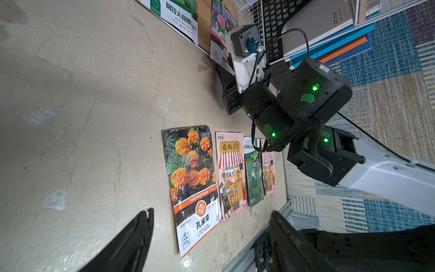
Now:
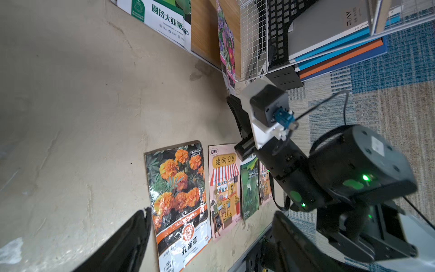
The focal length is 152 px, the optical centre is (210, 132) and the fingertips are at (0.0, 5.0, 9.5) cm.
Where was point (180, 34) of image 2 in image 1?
[189, 28]
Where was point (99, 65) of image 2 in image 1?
[124, 50]
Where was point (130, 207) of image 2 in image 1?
[151, 177]
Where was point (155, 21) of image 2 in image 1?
[169, 16]
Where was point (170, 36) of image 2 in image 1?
[181, 29]
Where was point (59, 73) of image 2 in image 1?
[94, 53]
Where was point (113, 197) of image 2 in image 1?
[137, 165]
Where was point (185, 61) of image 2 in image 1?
[193, 54]
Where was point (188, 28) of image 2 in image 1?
[195, 24]
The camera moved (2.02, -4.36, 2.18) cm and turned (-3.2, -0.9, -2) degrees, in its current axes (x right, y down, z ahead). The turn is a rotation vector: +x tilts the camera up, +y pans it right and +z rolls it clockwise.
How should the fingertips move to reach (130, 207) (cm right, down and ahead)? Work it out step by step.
In image 1: (151, 177)
Lens distortion: small
With the camera's turn undone = (151, 177) rotated by (3.2, 0.9, 2) degrees = (153, 166)
Disparity in y = 166 - 207 = -41 px
Pixels from centre = 166 - 132 = 34 px
Depth = (focal length · move down - pixels from centre · move ahead) / disparity = (152 · (-4.36) - 34 · 2.18) / (-41) = (-662.72 - 74.12) / (-41) = -736.84 / (-41) = 18.0 cm
Right of the camera ≈ -9.4 cm
Down from the camera ≈ 8.4 cm
Offset = (right, down, depth) - fingertips = (-9.4, 8.4, 18.0) - (0.0, 5.0, 9.5) = (-9.4, 3.4, 8.5) cm
Between the fingers? no
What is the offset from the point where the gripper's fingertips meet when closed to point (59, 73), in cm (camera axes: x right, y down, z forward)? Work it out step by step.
In image 1: (94, 53)
Lens distortion: small
With the camera's turn undone = (94, 53) rotated by (3.2, 0.9, 2) degrees = (97, 39)
Disparity in x = 97 - 59 = 38 px
Pixels from centre = 97 - 210 = -113 px
Depth = (focal length · move right - pixels from centre · move ahead) / disparity = (152 · 2.02 - (-113) · 2.18) / 38 = (307.04 - (-246.34)) / 38 = 553.38 / 38 = 14.6 cm
Right of the camera ≈ -14.5 cm
Down from the camera ≈ -5.3 cm
Offset = (right, down, depth) - fingertips = (-14.5, -5.3, 14.6) - (0.0, 5.0, 9.5) = (-14.5, -10.3, 5.1) cm
Between the fingers? no
